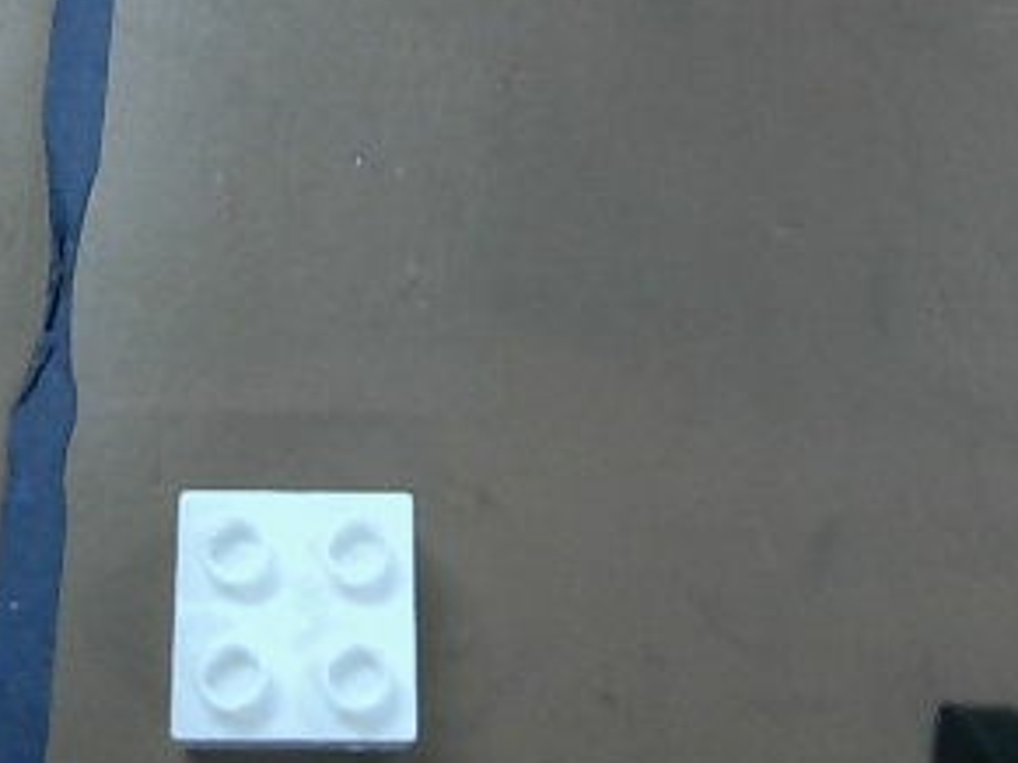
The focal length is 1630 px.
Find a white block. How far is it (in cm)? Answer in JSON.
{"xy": [295, 586], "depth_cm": 21.4}
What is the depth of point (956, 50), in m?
0.263
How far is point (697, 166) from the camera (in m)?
0.257
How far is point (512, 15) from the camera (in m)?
0.268
